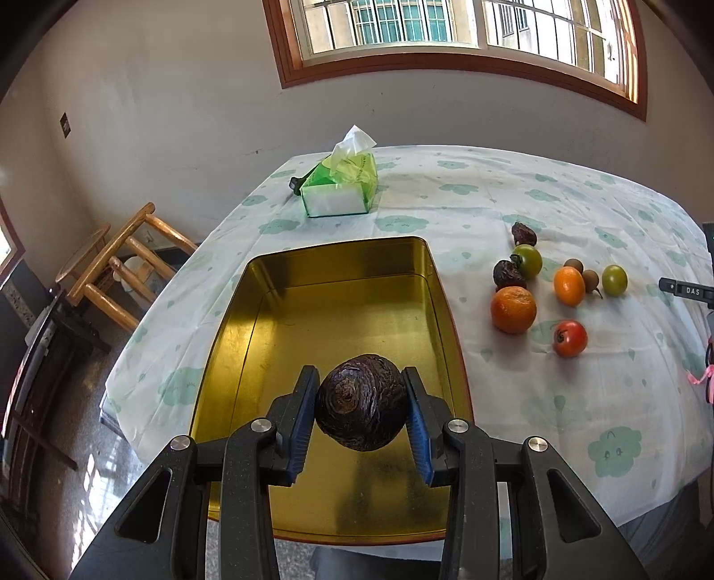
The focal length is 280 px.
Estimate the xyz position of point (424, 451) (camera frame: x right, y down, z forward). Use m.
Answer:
(0.020, 0.045, 0.072)

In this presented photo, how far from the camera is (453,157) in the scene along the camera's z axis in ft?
1.70

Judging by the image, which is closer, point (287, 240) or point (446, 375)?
point (446, 375)

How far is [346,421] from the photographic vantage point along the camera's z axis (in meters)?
0.09

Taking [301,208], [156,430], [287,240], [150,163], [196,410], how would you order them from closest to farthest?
[196,410]
[156,430]
[287,240]
[301,208]
[150,163]

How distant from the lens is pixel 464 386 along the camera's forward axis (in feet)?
0.47

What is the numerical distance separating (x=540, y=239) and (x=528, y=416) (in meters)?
0.24

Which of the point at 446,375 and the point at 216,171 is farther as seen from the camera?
the point at 216,171

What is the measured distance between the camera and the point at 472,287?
258 millimetres

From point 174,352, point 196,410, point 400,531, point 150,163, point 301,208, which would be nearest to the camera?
point 400,531

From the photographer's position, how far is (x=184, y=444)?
0.06m

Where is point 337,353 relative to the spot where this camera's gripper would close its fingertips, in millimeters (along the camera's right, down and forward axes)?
(-18, 8, 100)

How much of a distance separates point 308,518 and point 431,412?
0.442ft

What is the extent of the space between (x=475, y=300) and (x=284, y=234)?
0.27m

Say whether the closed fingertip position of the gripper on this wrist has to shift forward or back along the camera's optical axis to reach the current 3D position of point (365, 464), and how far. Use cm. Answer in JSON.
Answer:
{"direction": "forward", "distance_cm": 3.3}

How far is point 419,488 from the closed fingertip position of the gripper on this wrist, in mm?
97

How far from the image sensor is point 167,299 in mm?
322

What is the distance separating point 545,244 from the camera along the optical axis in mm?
289

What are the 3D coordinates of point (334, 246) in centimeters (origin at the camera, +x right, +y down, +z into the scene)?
(-2.3, -5.2, 25.4)

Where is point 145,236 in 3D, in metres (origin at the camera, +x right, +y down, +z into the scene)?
(-1.502, -0.465, 1.469)

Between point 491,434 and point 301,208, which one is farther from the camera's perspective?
point 301,208

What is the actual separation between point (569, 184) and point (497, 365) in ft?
1.61

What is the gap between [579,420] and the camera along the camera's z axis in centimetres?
14.7

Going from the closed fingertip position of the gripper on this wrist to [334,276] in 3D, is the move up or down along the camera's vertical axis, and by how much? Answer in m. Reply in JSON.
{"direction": "up", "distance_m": 0.061}

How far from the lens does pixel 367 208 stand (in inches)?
14.94

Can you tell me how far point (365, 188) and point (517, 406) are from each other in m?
0.33

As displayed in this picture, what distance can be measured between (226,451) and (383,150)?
685 millimetres
